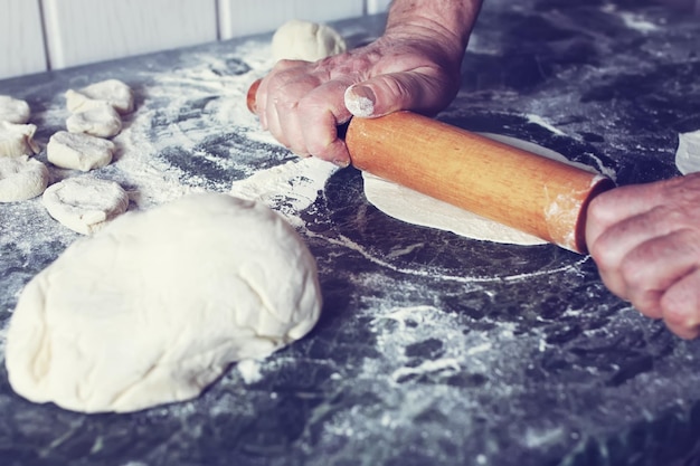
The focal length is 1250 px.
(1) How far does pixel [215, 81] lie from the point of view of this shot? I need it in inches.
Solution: 56.4 in.
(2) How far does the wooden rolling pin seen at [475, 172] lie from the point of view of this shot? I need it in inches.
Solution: 41.0 in.
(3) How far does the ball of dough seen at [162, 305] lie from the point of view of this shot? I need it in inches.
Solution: 35.5 in.
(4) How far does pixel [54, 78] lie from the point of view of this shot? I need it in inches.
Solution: 56.7 in.
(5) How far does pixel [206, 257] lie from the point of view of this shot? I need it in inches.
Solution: 35.7 in.
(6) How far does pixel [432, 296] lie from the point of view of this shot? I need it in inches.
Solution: 39.7 in.
